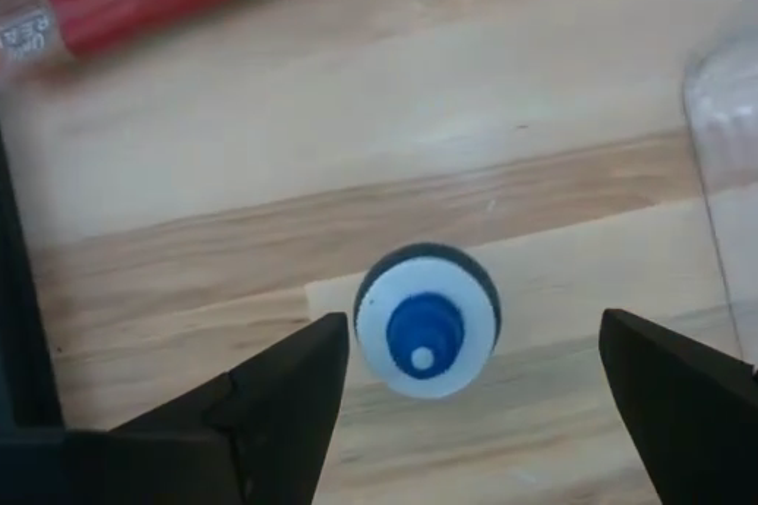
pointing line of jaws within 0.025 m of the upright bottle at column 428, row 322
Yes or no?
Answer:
Yes
